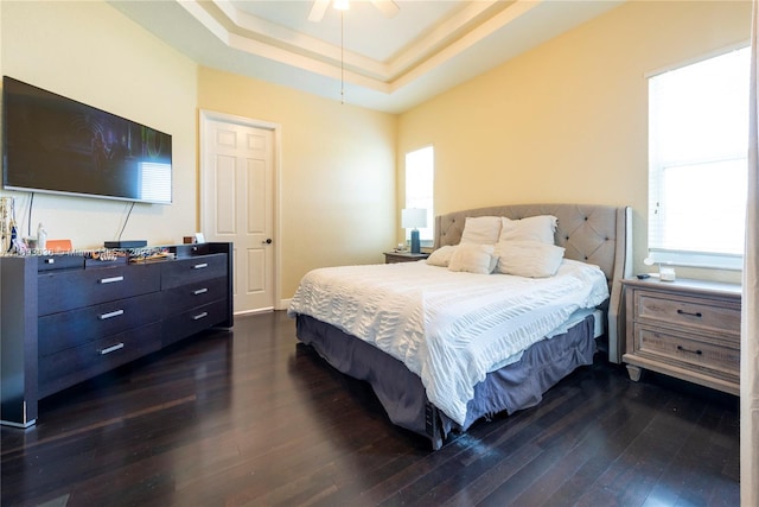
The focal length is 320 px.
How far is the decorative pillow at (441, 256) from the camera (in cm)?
325.8
